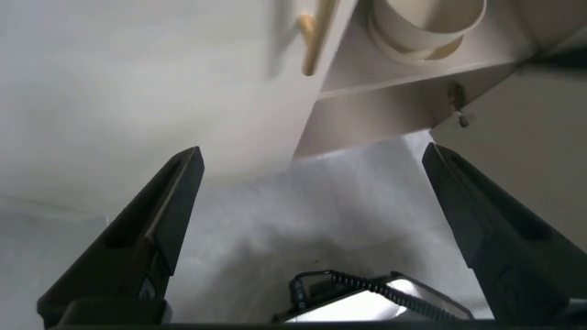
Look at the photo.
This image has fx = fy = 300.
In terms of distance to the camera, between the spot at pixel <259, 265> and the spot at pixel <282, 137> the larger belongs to the spot at pixel <259, 265>.
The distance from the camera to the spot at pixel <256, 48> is twenty-two centimetres.
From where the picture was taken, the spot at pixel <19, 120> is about twenty-two centimetres away.
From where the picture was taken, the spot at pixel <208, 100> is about twenty-eight centimetres away.
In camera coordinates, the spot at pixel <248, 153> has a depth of forty-eight centimetres.
